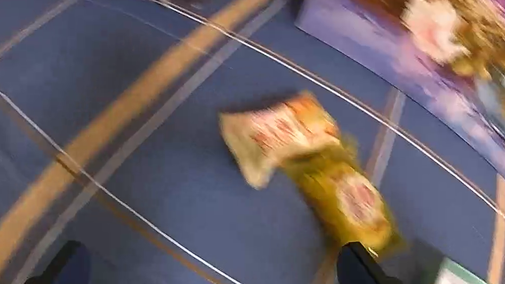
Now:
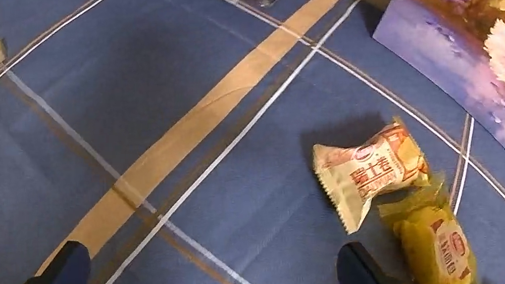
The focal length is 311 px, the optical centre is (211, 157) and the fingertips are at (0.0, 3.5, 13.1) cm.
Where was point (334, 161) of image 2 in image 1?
[236, 125]
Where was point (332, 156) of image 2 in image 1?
[234, 121]
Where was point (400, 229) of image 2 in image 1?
[304, 183]
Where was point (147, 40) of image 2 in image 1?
[91, 41]
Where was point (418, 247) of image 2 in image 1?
[323, 198]
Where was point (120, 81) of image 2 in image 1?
[68, 76]
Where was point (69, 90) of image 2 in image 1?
[29, 86]
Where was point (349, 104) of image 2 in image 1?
[265, 83]
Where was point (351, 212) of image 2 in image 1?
[256, 169]
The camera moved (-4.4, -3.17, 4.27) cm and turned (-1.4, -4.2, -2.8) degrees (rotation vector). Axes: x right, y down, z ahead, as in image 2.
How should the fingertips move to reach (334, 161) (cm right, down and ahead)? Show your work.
Same point in image 1: (236, 125)
Lens distortion: too large to triangulate
Estimated depth ≈ 20.2 cm
Right of the camera ≈ 8.5 cm
Down from the camera ≈ 0.3 cm
Offset = (right, down, depth) - fingertips = (8.5, 0.3, 20.2) - (0.0, 3.5, 13.1) = (8.5, -3.2, 7.1) cm
Between the fingers? no
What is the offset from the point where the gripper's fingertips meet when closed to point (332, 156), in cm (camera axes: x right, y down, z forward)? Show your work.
Same point in image 1: (234, 121)
Lens distortion: too large to triangulate
Estimated depth ≈ 20.4 cm
Right of the camera ≈ 8.4 cm
Down from the camera ≈ 0.0 cm
Offset = (right, down, depth) - fingertips = (8.4, 0.0, 20.4) - (0.0, 3.5, 13.1) = (8.4, -3.5, 7.3) cm
Between the fingers? no
